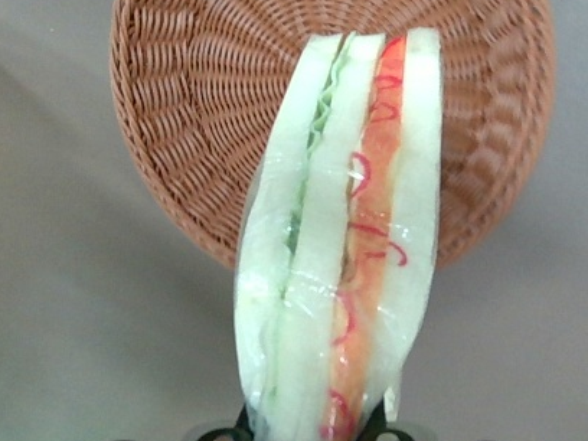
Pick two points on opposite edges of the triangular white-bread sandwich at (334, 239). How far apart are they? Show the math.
Real size ≈ 5.1 cm
Endpoints: (243, 229), (434, 252)
Size in pixels = sqrt((434 - 243)^2 + (252 - 229)^2) = 192 px
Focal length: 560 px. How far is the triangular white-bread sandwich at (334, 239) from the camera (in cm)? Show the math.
Depth = focal length * real size / size in pixels = 560 * 5.1 / 192 = 14.9 cm
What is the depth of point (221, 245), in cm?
40.3
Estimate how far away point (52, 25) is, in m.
0.436
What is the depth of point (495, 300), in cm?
43.7
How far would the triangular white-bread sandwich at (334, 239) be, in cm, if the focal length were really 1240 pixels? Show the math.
Depth = focal length * real size / size in pixels = 1240 * 5.1 / 192 = 32.9 cm
